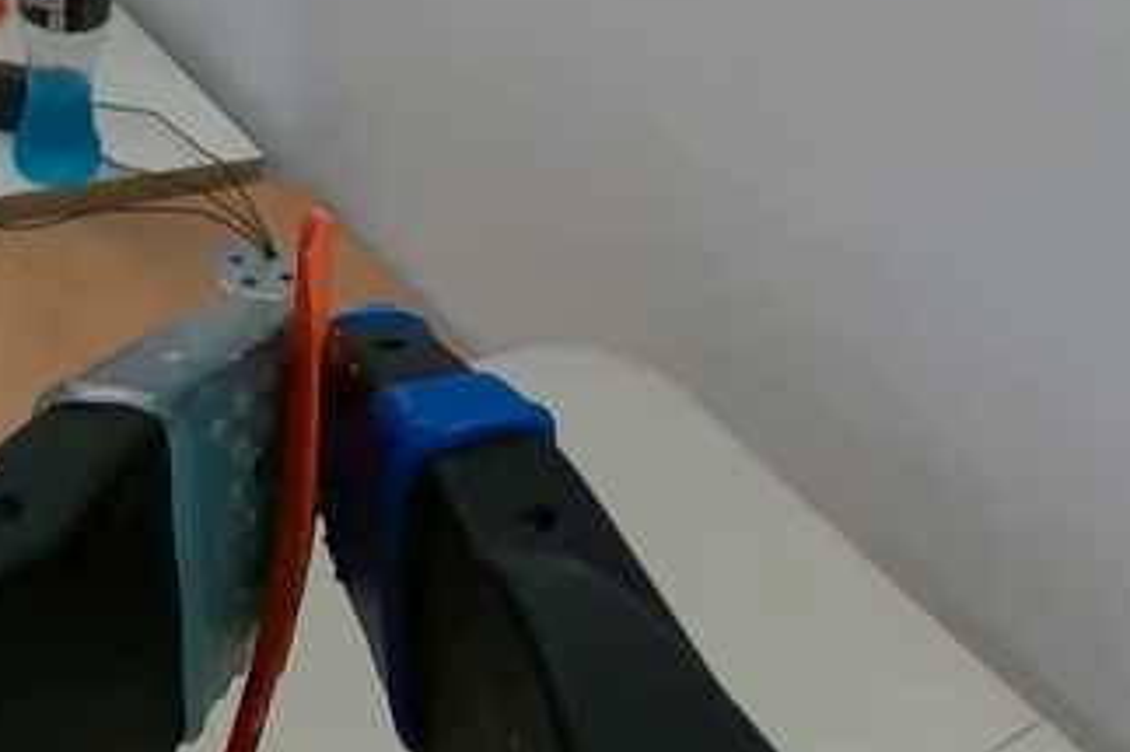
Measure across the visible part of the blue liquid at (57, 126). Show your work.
True size: about 9.4 cm
Endpoints: (57, 68), (57, 187)
Size in pixels = 187 - 68 = 119 px
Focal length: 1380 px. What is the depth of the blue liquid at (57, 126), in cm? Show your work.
Distance from the camera = focal length * true size / size in pixels = 1380 * 9.4 / 119 = 109.0 cm
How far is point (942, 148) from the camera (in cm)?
68.3
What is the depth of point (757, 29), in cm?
75.8
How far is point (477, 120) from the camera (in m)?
0.97
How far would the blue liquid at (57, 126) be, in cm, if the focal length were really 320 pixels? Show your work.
Distance from the camera = focal length * true size / size in pixels = 320 * 9.4 / 119 = 25.3 cm
